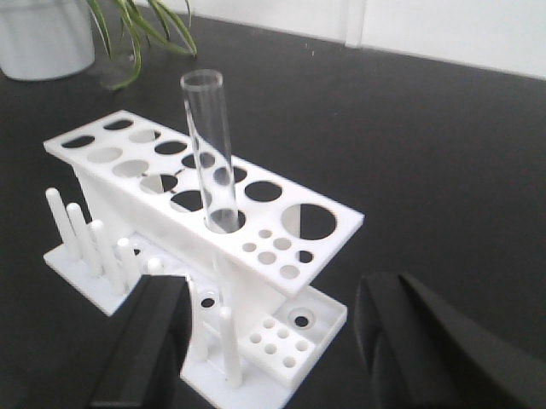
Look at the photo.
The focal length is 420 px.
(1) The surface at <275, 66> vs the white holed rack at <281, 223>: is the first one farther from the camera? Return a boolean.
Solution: true
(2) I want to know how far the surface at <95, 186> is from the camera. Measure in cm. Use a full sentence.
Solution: Looking through the camera, the surface at <95, 186> is about 30.8 centimeters away.
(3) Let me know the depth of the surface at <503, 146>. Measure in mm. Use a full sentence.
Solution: In camera coordinates, the surface at <503, 146> has a depth of 487 millimeters.
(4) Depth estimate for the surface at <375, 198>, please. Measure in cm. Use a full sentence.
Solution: Along the camera's viewing axis, the surface at <375, 198> is 40.9 centimeters out.
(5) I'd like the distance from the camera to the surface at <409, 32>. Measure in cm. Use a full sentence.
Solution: Along the camera's viewing axis, the surface at <409, 32> is 72.0 centimeters out.
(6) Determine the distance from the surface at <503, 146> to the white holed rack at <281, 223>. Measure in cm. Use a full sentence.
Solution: The vector from the surface at <503, 146> to the white holed rack at <281, 223> has a length of 36.7 centimeters.
